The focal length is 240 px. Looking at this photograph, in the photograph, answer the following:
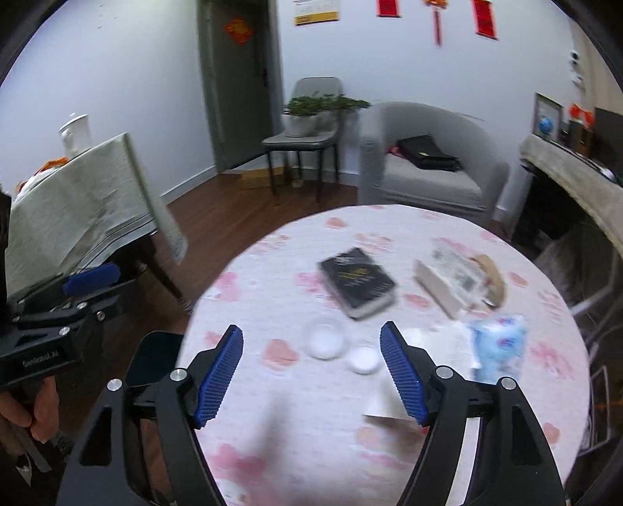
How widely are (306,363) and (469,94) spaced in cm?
165.7

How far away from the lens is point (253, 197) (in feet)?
5.46

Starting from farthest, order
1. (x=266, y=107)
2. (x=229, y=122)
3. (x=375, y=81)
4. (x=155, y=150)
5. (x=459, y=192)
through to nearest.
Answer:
1. (x=266, y=107)
2. (x=229, y=122)
3. (x=155, y=150)
4. (x=375, y=81)
5. (x=459, y=192)

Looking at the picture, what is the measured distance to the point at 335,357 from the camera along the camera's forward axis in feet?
0.63

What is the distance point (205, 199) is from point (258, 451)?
191.9 centimetres

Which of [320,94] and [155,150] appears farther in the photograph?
[155,150]

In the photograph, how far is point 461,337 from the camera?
135 mm

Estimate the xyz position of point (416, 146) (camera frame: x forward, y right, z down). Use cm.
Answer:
(109.7, 57.2, -63.1)

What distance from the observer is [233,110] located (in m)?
2.02

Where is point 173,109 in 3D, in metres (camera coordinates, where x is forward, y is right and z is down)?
(1.465, -1.172, -1.305)

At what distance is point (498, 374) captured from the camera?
4.82 inches

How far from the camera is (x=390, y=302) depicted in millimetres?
234

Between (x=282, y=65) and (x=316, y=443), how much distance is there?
1.97 meters

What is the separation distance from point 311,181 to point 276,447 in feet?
6.09

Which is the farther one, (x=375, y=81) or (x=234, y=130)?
(x=234, y=130)

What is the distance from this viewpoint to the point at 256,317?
0.23 meters

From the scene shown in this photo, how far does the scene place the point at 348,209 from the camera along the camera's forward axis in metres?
0.38

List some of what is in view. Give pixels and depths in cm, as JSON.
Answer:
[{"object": "lids", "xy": [325, 337], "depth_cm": 20.8}, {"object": "blue-and-white tissue pack", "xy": [498, 346], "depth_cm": 12.5}, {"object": "bin", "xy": [154, 362], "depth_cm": 49.3}]
